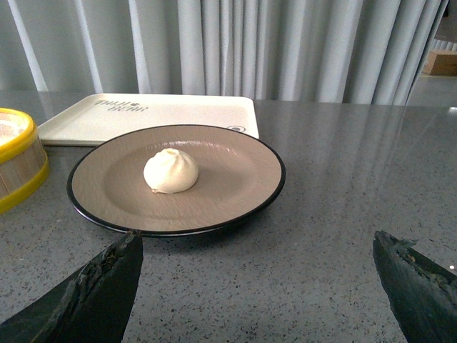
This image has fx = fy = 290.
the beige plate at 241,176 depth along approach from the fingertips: 20.4cm
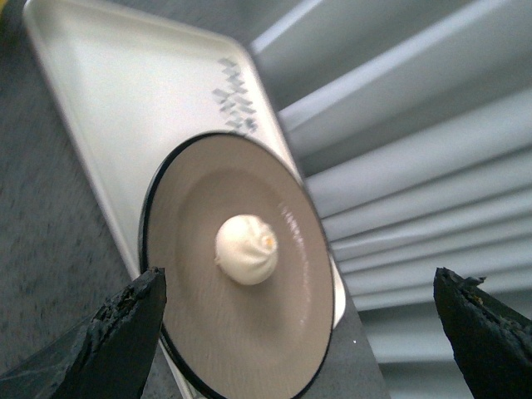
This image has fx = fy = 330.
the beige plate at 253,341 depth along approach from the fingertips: 9.4cm
